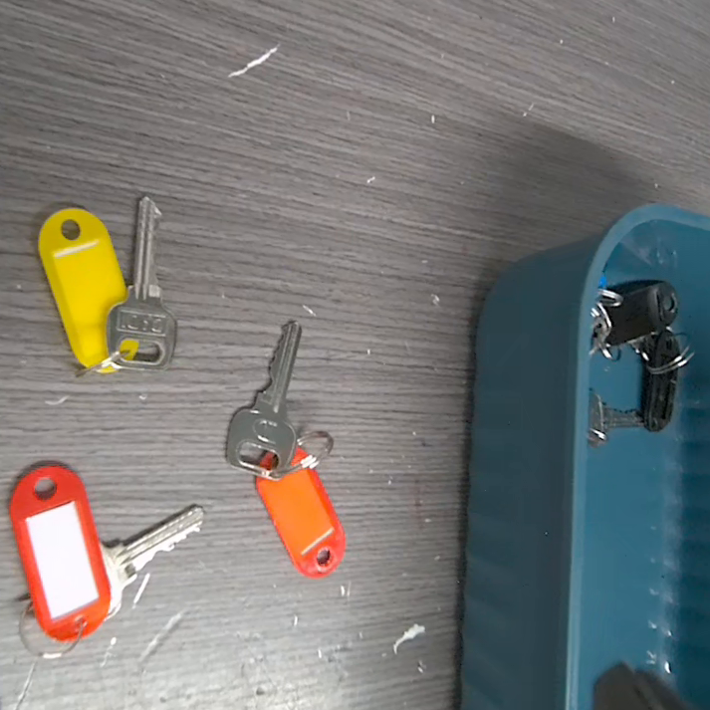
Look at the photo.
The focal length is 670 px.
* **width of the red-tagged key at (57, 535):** 0.9 in
